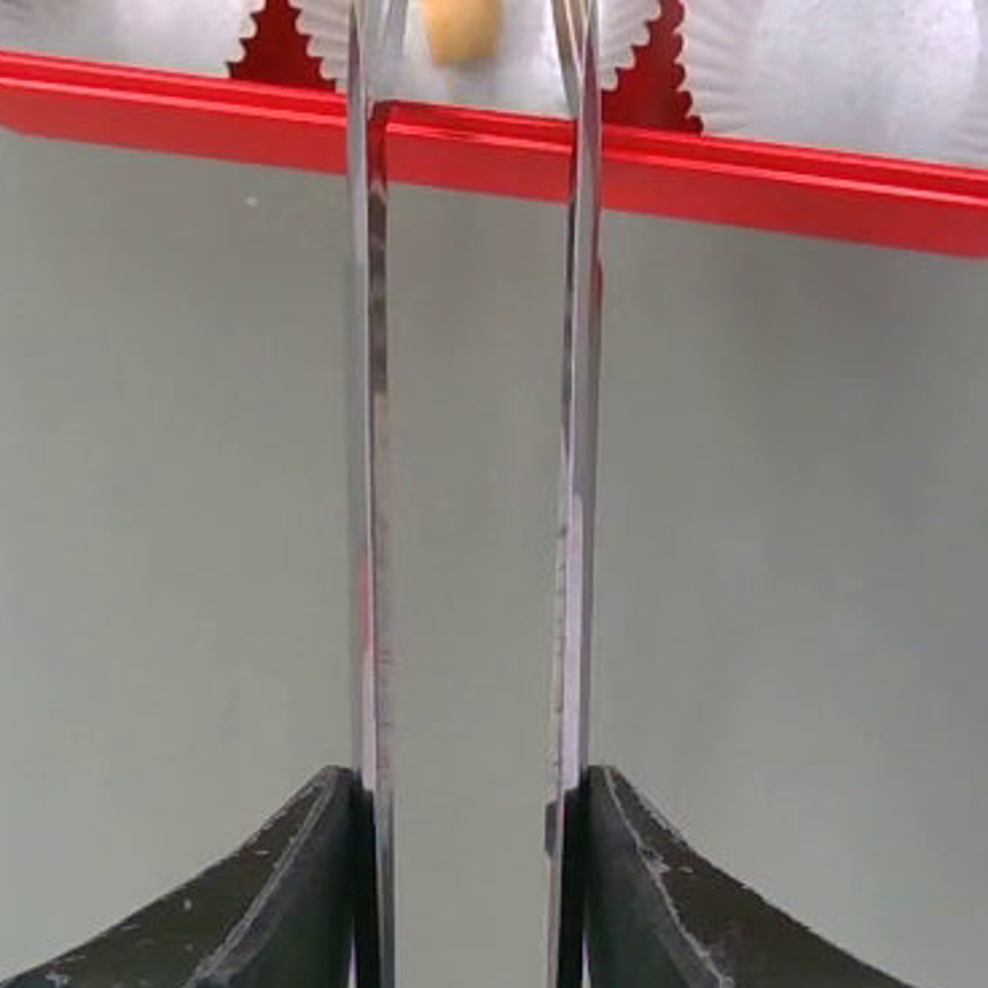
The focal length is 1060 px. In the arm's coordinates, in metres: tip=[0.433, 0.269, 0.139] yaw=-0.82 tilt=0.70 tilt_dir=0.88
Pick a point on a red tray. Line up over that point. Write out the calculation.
Red tray: at (272, 114)
Going straight down, the gripper lands at: (524, 642)
Offset right in the image ≈ -0.044 m
Offset up in the image ≈ 0.107 m
Image right, in the arm's axes = (cos(yaw), sin(yaw)) = (cos(-0.82), sin(-0.82)) = (0.682, -0.731)
Image up, in the arm's axes = (-sin(yaw), cos(yaw)) = (0.731, 0.682)
Move = offset right × image right + offset up × image up = -0.044 × (0.682, -0.731) + 0.107 × (0.731, 0.682) = (0.048, 0.105) m
New position = tip + move = (0.433, 0.269) + (0.048, 0.105) = (0.481, 0.374) m
Length of the move = √(0.048² + 0.105²) = 0.115 m
Lined up before the move (within 0.02 m)? 0.115 ≥ 0.02, so no
